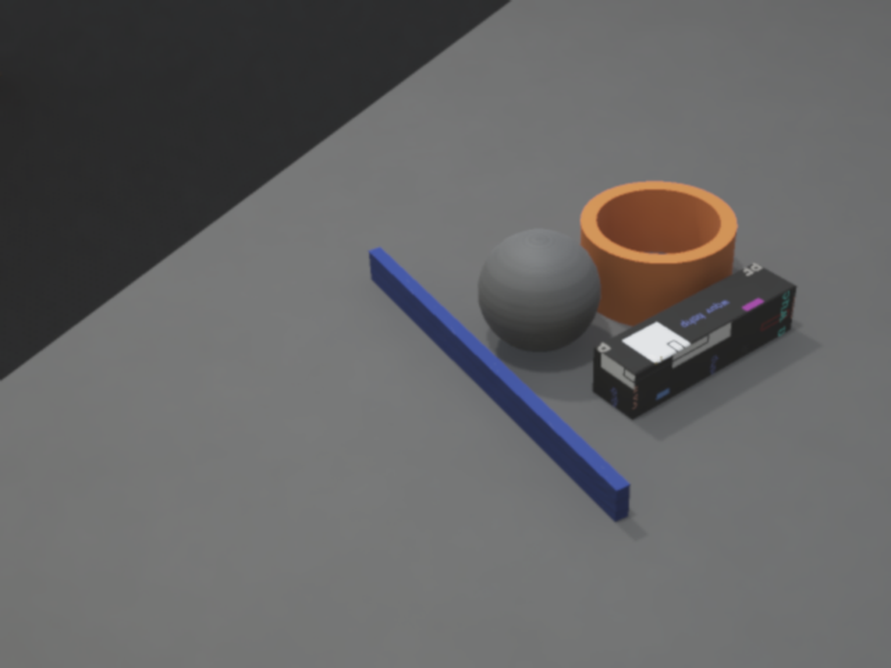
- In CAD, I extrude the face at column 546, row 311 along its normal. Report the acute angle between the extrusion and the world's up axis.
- 75°
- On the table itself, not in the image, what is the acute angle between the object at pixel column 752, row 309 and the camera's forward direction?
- 55°
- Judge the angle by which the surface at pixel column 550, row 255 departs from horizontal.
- 23°
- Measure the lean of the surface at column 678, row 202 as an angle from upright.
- 0°
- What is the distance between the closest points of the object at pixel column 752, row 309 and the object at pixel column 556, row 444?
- 4cm
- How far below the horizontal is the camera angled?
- 37°
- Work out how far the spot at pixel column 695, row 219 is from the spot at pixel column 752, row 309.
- 10cm
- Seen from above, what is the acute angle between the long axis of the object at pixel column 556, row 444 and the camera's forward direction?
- 29°
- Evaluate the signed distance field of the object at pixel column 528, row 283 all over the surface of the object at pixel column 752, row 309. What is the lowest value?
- 2cm
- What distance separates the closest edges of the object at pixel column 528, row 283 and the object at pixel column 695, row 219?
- 1cm
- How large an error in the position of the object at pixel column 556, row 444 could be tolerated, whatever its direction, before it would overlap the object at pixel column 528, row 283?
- 1cm
